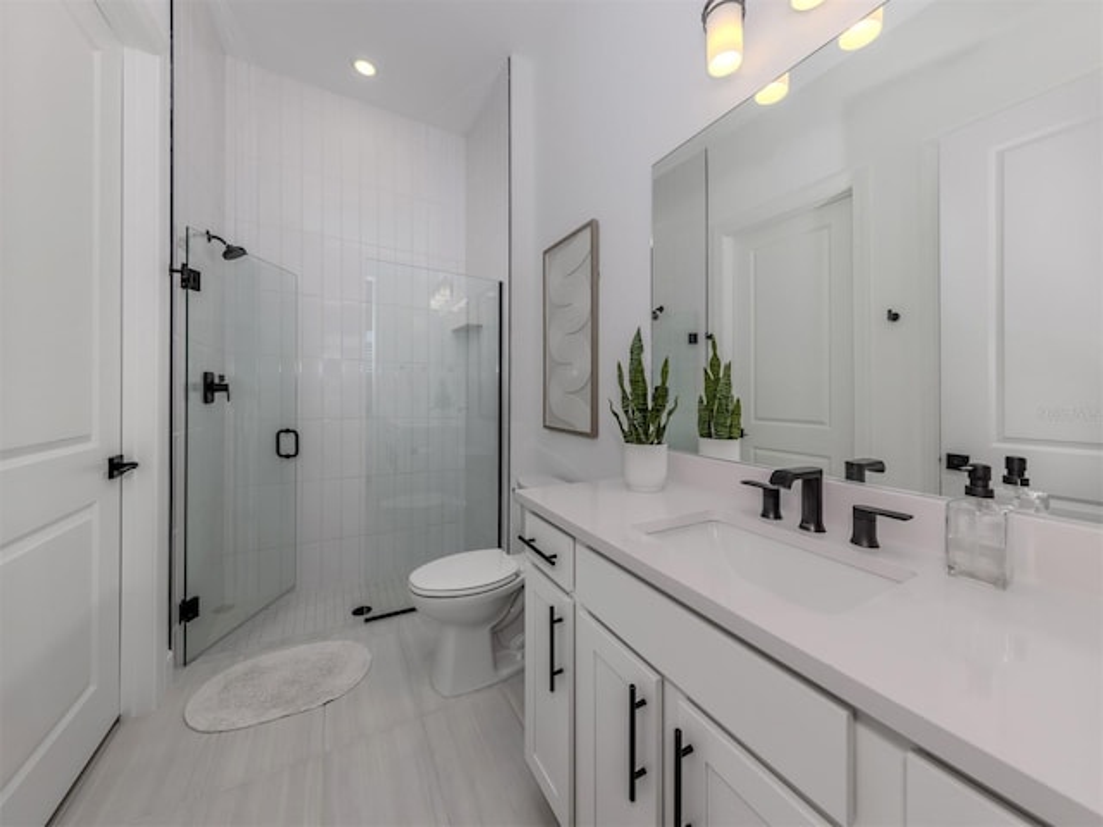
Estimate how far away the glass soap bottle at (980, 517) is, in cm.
68.2
